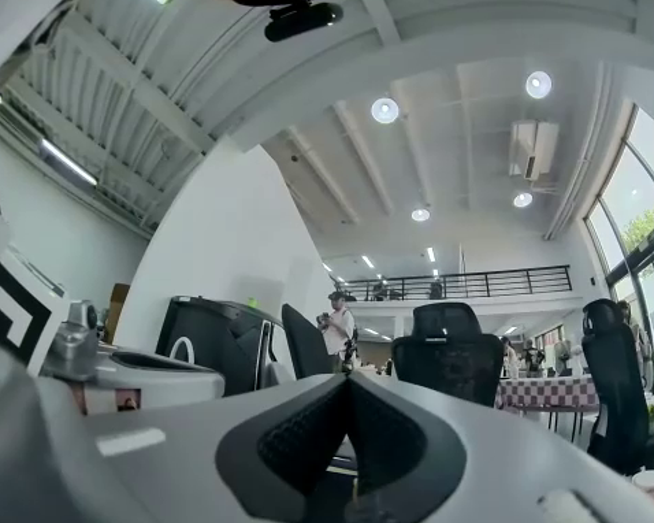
What's the range from the camera to the spot at pixel (x=251, y=386) (feet)? Number only. 3.3
Which has the larger distance to the camera, the spot at pixel (x=370, y=147) or the spot at pixel (x=372, y=241)? spot at pixel (x=372, y=241)
How far would I have to move to get from the spot at pixel (x=372, y=241) to the spot at pixel (x=352, y=240) in a straight line (feet)? Number only. 2.7
The spot at pixel (x=277, y=225) vs the spot at pixel (x=175, y=207): is the first one nearer the camera? Write 1 for yes and 0 for no. 0
Looking at this photo, what's the depth of the spot at pixel (x=390, y=133) (feet)? Number only. 15.4
distance from camera to the spot at pixel (x=352, y=240) (feet)? Number only. 25.3
